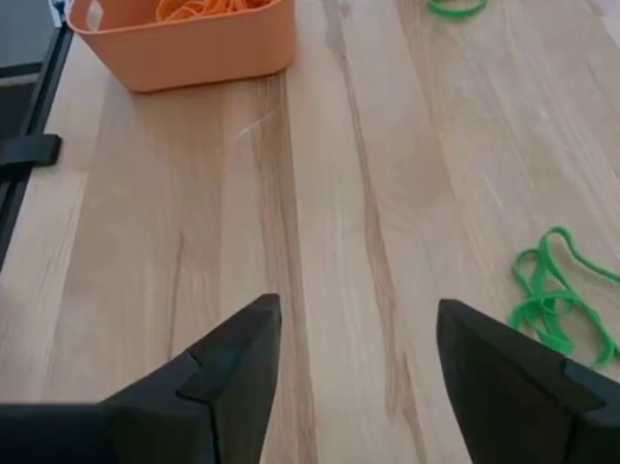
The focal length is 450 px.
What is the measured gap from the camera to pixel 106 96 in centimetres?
34.7

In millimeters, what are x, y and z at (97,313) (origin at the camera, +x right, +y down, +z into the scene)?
(-118, 46, 251)

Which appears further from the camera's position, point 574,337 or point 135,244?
point 135,244

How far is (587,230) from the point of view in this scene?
0.783ft

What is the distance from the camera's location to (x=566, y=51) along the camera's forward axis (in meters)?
0.31

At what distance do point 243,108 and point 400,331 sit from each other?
0.19m

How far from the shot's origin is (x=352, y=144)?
29.1cm

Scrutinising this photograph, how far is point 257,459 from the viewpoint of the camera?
8.5cm

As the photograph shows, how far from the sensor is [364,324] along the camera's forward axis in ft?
0.75

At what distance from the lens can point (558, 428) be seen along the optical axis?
61 mm

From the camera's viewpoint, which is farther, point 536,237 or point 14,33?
point 14,33

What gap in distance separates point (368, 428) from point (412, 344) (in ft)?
0.15

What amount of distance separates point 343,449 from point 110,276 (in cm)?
16.2

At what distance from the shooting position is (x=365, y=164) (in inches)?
11.09

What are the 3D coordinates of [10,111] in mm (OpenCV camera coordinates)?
(-1049, -422, 1592)

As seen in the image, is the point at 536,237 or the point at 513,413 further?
the point at 536,237

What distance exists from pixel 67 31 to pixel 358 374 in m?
0.39

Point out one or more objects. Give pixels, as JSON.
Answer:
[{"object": "green band", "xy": [576, 310]}]
